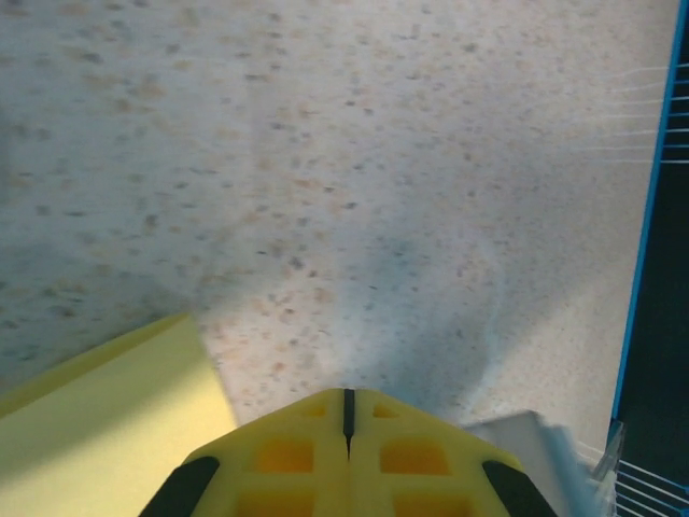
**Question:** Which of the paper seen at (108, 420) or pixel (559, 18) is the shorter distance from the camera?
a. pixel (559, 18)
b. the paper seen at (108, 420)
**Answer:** b

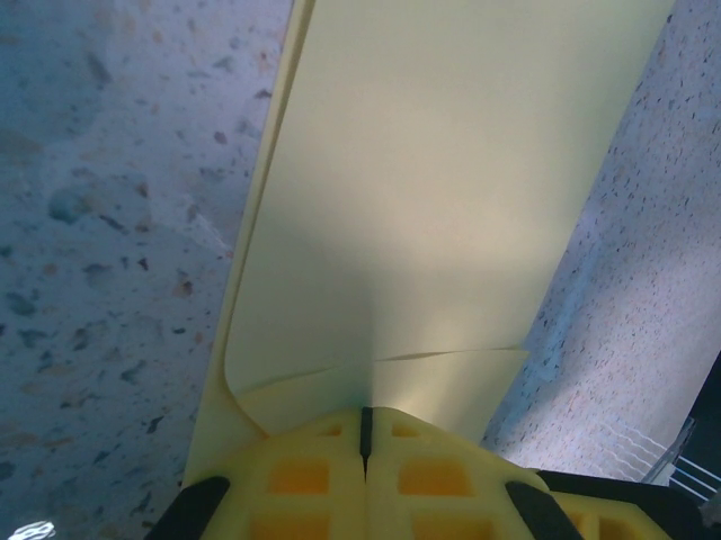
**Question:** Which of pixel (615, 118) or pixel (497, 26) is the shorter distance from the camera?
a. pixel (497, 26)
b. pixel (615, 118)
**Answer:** a

